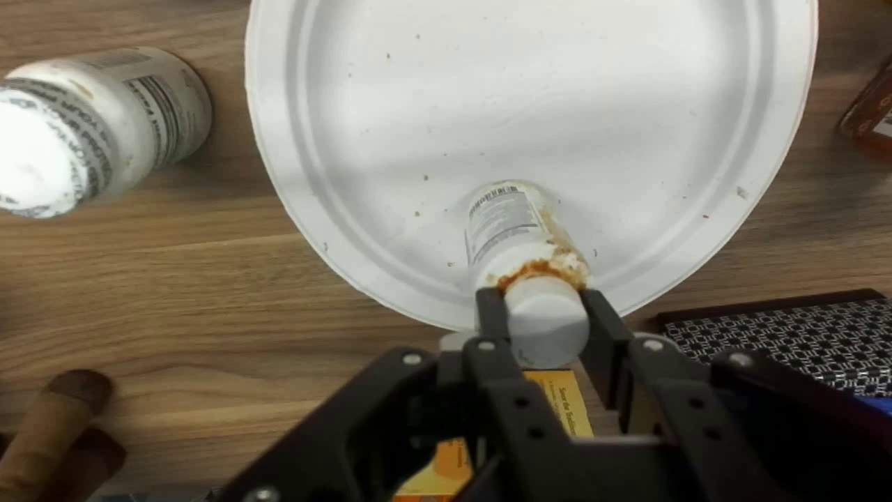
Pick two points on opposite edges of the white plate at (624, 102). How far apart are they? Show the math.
Physical size ≈ 21.0 cm
Edge pixels: (266, 164), (780, 164)
Apparent size = 780 - 266 = 514 px
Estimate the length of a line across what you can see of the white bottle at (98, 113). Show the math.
Physical size ≈ 4.9 cm
Edge pixels: (90, 54), (111, 194)
Apparent size = √((111 - 90)² + (194 - 54)²) = 142 px
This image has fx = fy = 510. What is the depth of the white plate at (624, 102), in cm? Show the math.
Depth = focal length · physical size / apparent size = 510 · 21.0 / 514 = 20.8 cm
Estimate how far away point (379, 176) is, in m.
0.235
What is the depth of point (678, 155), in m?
0.224
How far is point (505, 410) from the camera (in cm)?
9.4
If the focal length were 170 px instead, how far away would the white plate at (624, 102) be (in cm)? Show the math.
Depth = focal length · physical size / apparent size = 170 · 21.0 / 514 = 6.9 cm
